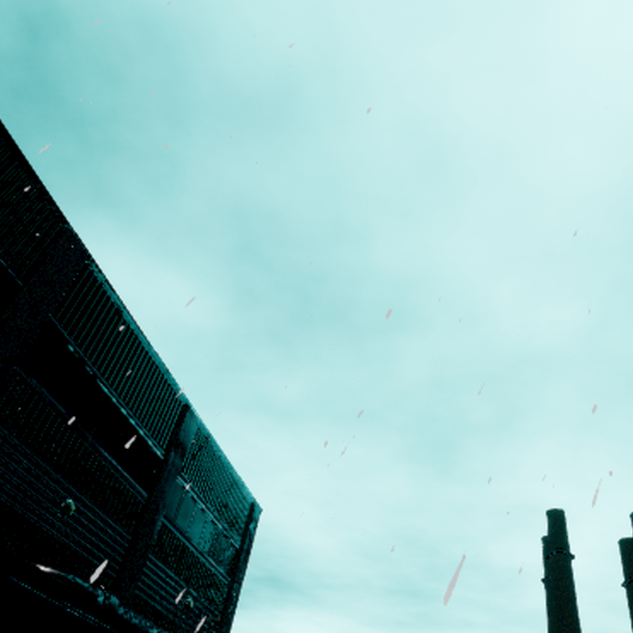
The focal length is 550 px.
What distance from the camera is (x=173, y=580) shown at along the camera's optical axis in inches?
775

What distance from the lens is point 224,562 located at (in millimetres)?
23818

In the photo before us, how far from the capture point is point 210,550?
2277 cm

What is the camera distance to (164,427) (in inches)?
795

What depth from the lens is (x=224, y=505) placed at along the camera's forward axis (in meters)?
24.0

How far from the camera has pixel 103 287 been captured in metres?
17.8

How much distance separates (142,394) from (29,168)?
7567mm

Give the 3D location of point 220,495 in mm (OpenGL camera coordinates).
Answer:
(-4257, -8090, -23801)

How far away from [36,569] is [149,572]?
38.2 feet

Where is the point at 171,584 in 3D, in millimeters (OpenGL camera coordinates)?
(-5418, -10041, -19562)

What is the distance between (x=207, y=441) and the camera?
23083 millimetres

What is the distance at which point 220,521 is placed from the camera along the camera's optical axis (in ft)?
77.4

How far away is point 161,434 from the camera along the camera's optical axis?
19938mm

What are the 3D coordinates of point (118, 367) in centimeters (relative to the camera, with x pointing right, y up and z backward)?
(-631, -180, -1810)
